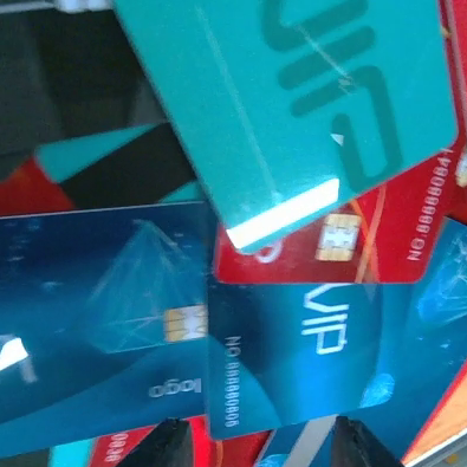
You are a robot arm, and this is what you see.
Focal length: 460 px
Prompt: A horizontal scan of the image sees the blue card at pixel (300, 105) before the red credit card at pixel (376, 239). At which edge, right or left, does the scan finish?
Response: right

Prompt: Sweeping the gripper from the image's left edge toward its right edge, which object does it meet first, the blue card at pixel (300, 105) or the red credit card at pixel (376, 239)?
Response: the blue card

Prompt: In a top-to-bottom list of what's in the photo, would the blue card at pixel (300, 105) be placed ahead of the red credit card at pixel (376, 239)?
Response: yes

